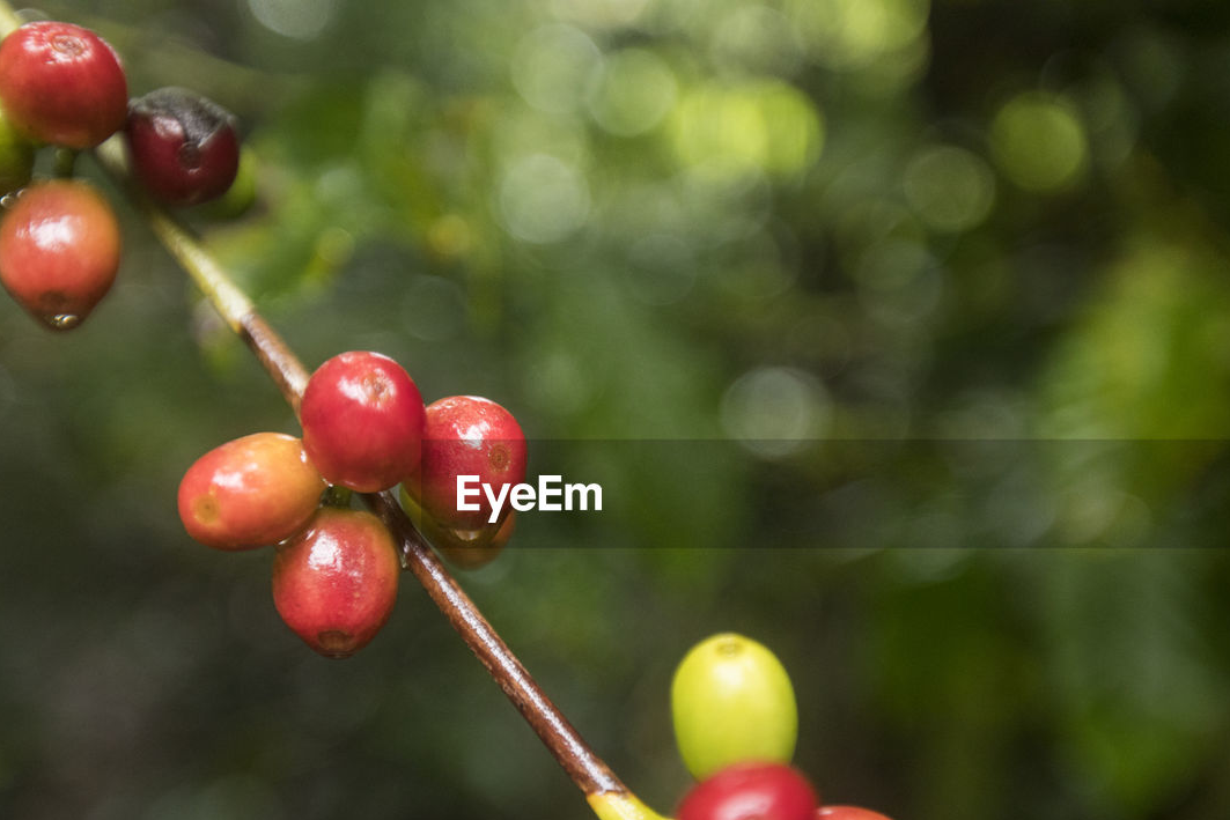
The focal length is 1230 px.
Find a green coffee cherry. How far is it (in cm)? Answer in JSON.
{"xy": [733, 706], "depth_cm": 12.0}
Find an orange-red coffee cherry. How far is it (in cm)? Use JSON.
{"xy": [336, 581], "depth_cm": 12.4}
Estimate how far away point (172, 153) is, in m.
0.150
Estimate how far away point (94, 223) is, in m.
0.143
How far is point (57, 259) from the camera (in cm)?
14.0
